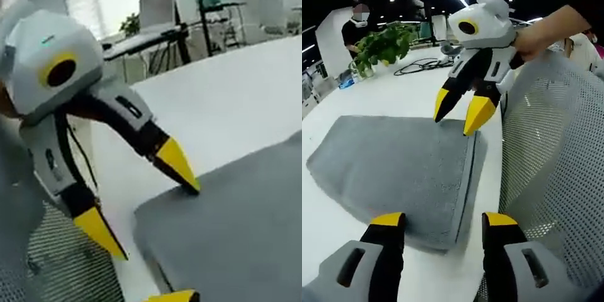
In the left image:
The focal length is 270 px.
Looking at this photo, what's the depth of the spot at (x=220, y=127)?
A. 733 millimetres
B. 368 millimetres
B. 368 millimetres
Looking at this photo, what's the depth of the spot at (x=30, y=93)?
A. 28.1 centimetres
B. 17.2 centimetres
B. 17.2 centimetres
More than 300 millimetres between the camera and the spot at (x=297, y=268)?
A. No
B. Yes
A. No
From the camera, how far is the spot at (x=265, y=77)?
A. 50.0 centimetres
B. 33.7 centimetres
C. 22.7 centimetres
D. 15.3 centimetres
A. 50.0 centimetres
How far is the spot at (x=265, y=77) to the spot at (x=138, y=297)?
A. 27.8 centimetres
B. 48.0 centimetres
B. 48.0 centimetres
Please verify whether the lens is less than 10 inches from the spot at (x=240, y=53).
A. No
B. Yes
A. No
